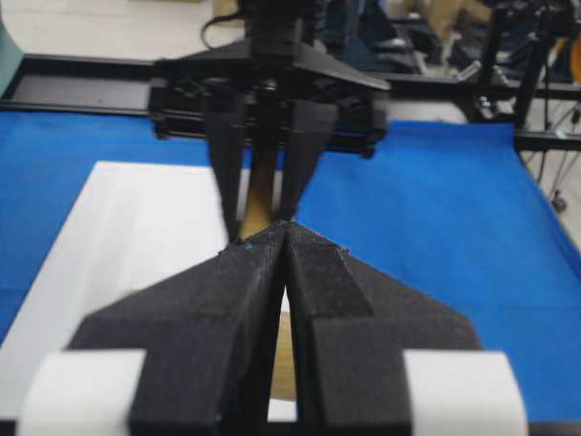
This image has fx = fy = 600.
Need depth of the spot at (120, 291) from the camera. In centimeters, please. The depth is 50.2 cm.
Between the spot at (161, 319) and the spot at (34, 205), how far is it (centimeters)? I get 57.1 cm.
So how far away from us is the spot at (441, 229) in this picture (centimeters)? Around 61.8 cm.
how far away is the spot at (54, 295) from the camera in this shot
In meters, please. About 0.492 m from the camera.
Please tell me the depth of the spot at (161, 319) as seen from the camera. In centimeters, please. That's 8.1 cm.
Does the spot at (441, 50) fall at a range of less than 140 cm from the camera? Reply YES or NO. NO
